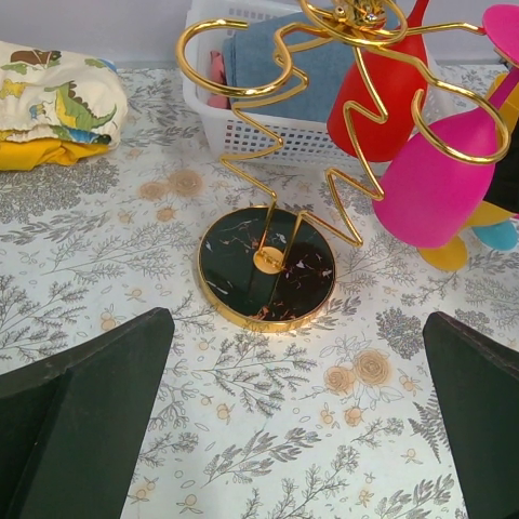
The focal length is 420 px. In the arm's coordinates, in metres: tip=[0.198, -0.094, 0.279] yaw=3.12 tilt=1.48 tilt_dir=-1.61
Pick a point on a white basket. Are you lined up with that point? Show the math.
White basket: pixel (308, 146)
Spot straight below the gripper: (230, 456)
Offset right in the picture ≈ 0.059 m
Offset up in the picture ≈ 0.345 m
Picture right, in the arm's axes = (cos(yaw), sin(yaw)) = (cos(3.12), sin(3.12)) = (-1.000, 0.022)
Picture up, in the arm's axes = (-sin(yaw), cos(yaw)) = (-0.022, -1.000)
Move = offset right × picture right + offset up × picture up = 0.059 × (-1.000, 0.022) + 0.345 × (-0.022, -1.000) = (-0.067, -0.344) m
Target = tip + move = (0.198, -0.094) + (-0.067, -0.344) = (0.131, -0.438) m
Length of the move = √((-0.067)² + (-0.344)²) = 0.350 m
Lined up (within 0.02 m)? 0.350 ≥ 0.02, so no
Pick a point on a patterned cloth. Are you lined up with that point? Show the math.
Patterned cloth: pixel (311, 422)
Spot straight below the gripper: (230, 456)
Offset right in the picture ≈ 0.075 m
Offset up in the picture ≈ 0.033 m
Picture right, in the arm's axes = (cos(yaw), sin(yaw)) = (cos(3.12), sin(3.12)) = (-1.000, 0.022)
Picture up, in the arm's axes = (-sin(yaw), cos(yaw)) = (-0.022, -1.000)
Move = offset right × picture right + offset up × picture up = 0.075 × (-1.000, 0.022) + 0.033 × (-0.022, -1.000) = (-0.076, -0.031) m
Target = tip + move = (0.198, -0.094) + (-0.076, -0.031) = (0.122, -0.125) m
Length of the move = √((-0.076)² + (-0.031)²) = 0.082 m
Lined up (within 0.02 m)? 0.082 ≥ 0.02, so no
